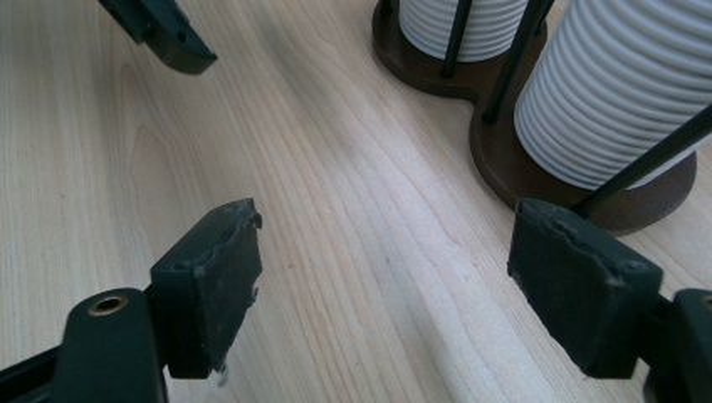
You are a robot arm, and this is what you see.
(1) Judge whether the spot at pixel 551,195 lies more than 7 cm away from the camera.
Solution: yep
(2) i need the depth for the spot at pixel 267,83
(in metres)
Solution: Roughly 0.229 m from the viewpoint.
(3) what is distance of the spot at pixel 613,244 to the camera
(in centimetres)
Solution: 7.2 cm.
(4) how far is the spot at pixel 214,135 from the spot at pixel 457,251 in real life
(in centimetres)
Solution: roughly 15.1 cm
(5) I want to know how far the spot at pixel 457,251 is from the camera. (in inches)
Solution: Roughly 6.9 in.
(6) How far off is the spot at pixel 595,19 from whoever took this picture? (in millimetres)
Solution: The depth is 123 mm.
